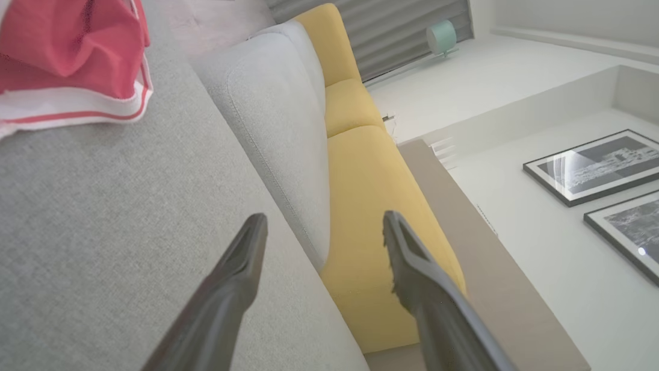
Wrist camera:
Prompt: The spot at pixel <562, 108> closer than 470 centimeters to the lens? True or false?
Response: true

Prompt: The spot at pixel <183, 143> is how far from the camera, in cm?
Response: Close to 27.8 centimeters.

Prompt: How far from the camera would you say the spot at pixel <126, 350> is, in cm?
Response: It's 15.8 centimeters away.

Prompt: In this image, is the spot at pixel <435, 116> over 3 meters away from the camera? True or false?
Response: false

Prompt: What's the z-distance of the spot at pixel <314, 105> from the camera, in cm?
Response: About 134.9 centimeters.

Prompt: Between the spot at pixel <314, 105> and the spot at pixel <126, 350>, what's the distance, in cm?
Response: ~127.7 centimeters

